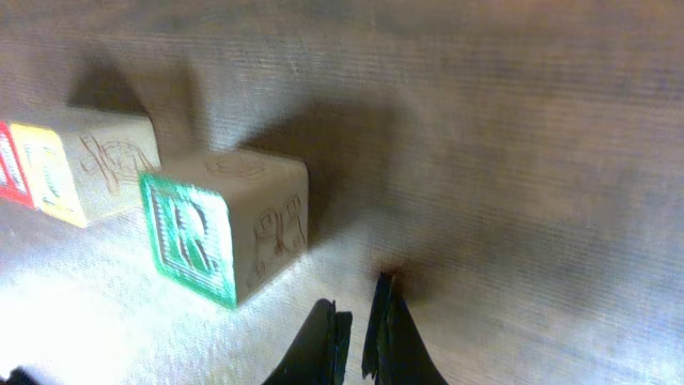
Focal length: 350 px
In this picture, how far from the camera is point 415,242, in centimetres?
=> It's about 8.8 centimetres away.
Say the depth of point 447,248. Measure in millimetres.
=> Approximately 84 millimetres.
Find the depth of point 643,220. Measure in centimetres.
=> 6.4 centimetres, roughly.
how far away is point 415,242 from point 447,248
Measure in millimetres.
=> Looks like 8 millimetres.
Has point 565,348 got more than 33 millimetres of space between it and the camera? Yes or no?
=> Yes.
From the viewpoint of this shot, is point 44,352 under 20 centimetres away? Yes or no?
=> No.
